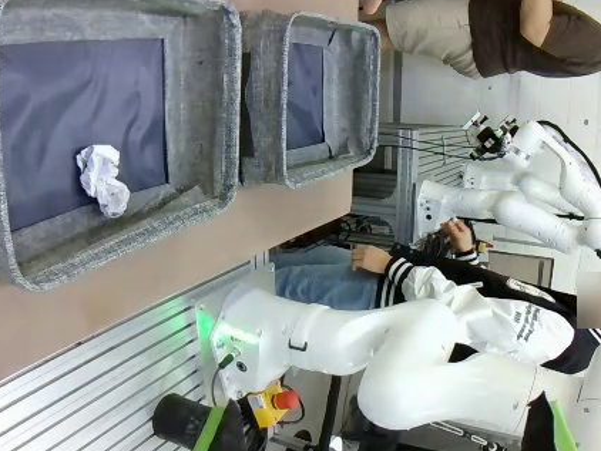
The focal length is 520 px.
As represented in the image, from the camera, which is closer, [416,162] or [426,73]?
[416,162]

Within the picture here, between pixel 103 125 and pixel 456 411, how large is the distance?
1.916ft

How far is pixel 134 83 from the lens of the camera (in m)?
0.496

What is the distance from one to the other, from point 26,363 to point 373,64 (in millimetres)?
666

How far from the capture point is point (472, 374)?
2.238 feet

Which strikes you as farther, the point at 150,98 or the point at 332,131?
the point at 332,131

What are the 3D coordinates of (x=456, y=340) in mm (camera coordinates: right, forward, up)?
(255, 806, -188)

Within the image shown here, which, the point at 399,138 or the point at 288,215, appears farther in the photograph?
the point at 399,138

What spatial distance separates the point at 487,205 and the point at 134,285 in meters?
1.622

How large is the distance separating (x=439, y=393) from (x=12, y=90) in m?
0.634

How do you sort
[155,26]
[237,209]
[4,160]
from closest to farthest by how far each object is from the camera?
1. [4,160]
2. [155,26]
3. [237,209]

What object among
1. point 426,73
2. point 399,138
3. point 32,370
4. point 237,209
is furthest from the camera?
point 426,73

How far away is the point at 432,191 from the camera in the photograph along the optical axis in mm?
1933

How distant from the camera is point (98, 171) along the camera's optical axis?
0.448 meters

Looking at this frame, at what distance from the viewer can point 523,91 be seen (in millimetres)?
3017

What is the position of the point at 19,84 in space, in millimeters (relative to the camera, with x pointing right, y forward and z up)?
(-236, 378, 122)

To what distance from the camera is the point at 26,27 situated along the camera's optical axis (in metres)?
0.368

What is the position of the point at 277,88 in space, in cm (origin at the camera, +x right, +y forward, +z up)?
(-2.9, 59.5, 16.1)

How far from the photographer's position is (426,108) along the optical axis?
337.0cm

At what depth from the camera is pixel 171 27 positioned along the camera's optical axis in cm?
51.2

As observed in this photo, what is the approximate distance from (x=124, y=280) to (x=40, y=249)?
0.125 meters

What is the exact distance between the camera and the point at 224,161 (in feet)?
1.812

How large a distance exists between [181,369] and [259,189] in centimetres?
34.5
